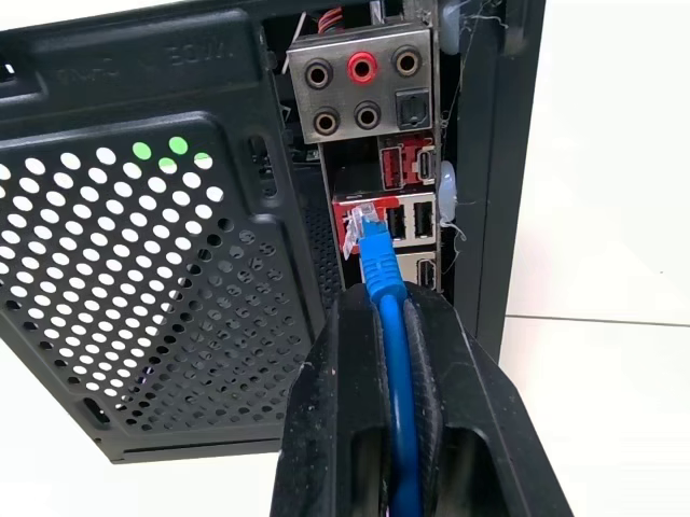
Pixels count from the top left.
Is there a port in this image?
yes

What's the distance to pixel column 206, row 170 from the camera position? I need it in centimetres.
The camera is 12.2 cm from pixel column 206, row 170.

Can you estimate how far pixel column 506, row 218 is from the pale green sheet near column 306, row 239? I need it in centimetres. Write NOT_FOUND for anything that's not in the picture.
NOT_FOUND

